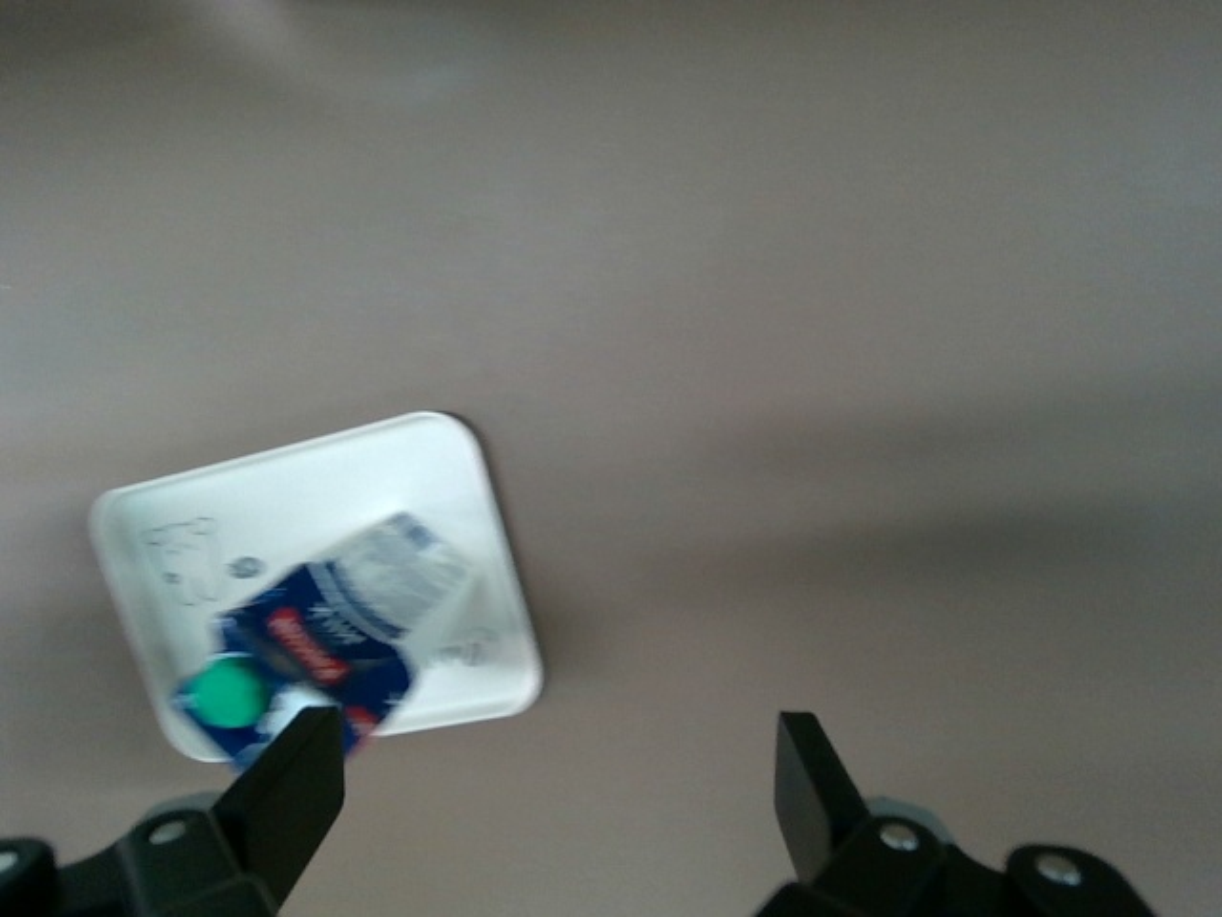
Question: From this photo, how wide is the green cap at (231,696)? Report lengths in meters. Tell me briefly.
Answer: The estimated width of the green cap at (231,696) is 0.032 meters.

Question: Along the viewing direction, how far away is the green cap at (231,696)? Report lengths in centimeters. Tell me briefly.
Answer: In this image, the depth of the green cap at (231,696) is roughly 32.3 centimeters.

